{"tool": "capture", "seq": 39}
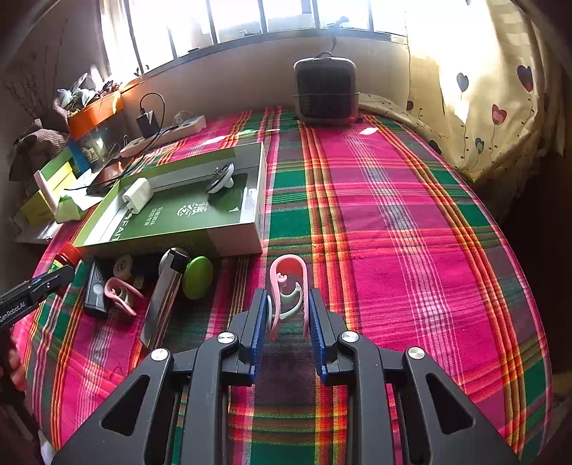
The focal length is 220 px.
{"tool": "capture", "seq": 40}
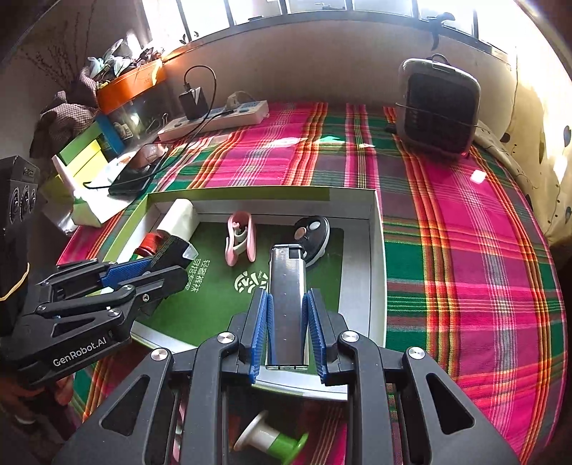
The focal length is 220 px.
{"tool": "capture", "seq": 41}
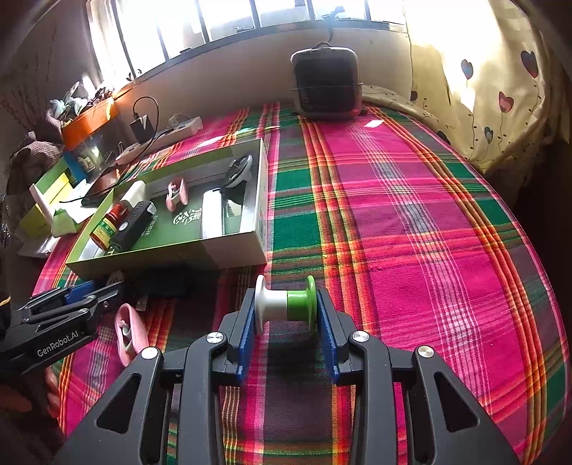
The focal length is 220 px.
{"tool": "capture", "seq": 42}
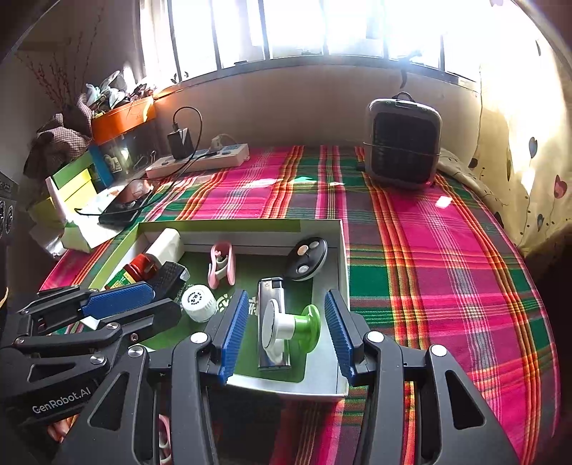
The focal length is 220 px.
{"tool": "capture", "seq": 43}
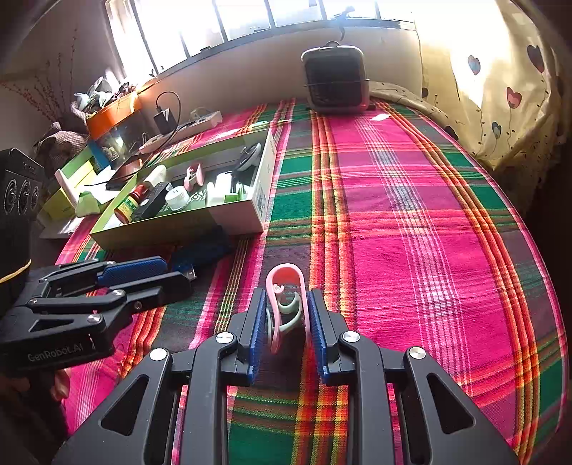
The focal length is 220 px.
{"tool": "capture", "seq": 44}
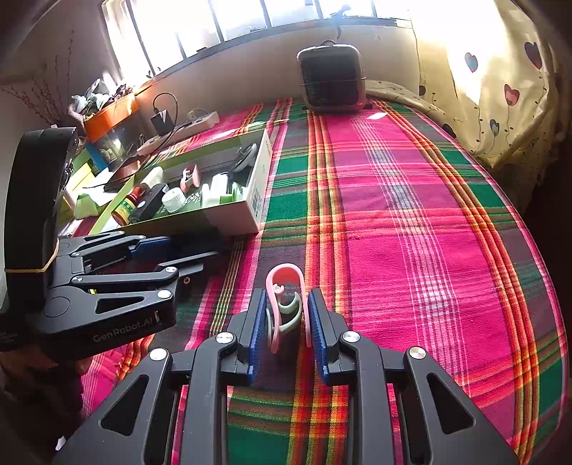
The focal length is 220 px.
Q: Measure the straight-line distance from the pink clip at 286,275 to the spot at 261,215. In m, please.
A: 0.088 meters
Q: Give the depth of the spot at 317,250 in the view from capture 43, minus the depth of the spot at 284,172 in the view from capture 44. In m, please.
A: -0.079 meters
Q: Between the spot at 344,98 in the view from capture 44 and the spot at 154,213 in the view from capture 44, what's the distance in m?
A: 0.353 meters
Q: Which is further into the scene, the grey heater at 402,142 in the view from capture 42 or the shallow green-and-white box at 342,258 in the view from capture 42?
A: the grey heater
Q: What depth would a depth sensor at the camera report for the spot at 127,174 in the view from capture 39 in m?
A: 0.367 meters
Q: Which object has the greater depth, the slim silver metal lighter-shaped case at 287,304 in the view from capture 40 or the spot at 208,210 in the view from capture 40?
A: the spot at 208,210 in the view from capture 40
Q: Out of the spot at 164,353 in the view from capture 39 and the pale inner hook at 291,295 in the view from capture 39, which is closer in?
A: the spot at 164,353 in the view from capture 39
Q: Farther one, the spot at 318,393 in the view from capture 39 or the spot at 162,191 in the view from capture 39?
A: the spot at 162,191 in the view from capture 39
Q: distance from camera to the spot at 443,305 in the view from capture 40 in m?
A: 0.129 meters
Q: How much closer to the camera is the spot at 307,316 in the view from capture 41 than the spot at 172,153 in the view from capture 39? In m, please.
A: 0.264 meters
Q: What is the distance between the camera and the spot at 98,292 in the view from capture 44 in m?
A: 0.085 meters
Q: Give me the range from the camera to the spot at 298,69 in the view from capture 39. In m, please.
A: 0.301 meters
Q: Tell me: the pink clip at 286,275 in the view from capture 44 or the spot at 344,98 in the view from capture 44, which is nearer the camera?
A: the pink clip at 286,275 in the view from capture 44
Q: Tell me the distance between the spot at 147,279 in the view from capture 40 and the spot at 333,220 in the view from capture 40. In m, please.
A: 0.152 meters
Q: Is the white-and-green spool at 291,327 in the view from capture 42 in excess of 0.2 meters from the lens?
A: no
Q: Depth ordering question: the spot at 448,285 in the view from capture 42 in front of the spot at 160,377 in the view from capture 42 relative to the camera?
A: no
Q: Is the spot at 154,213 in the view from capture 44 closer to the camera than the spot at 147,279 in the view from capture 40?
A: no
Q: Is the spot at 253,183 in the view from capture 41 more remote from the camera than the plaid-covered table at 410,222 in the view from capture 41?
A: yes
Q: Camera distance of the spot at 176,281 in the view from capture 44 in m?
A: 0.118 meters
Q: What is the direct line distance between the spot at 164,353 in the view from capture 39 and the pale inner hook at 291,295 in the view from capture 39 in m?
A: 0.071 meters
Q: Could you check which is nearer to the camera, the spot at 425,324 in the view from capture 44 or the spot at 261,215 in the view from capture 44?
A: the spot at 425,324 in the view from capture 44
